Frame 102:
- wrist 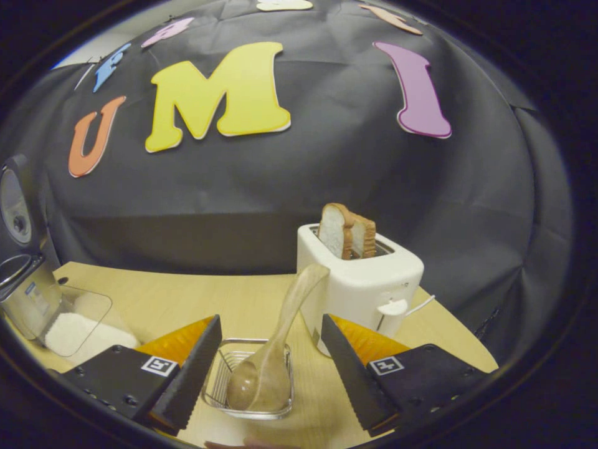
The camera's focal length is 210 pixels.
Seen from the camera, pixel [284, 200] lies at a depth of 41.6 cm.
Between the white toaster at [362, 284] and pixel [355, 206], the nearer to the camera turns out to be the white toaster at [362, 284].
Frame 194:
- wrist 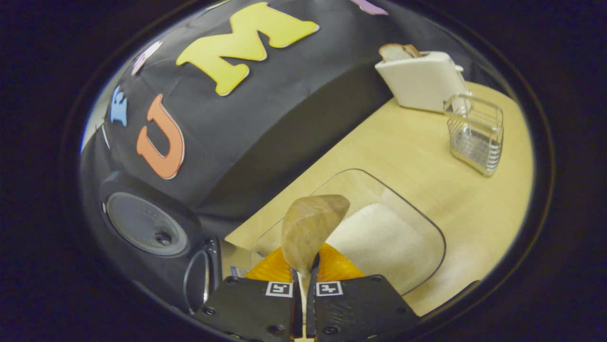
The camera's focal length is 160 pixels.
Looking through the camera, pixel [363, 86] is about 34.8 cm away.
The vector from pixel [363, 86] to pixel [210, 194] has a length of 67.5 cm.
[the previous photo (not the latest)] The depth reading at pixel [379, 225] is 44.4 cm.
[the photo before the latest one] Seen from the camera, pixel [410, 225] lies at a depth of 44.5 cm.
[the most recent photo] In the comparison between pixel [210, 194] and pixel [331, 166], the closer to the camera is pixel [331, 166].
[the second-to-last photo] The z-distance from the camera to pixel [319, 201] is 42.0 cm.
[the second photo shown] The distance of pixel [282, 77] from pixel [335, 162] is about 29.9 cm.
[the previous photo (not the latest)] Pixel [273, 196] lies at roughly 41.2 cm from the camera.
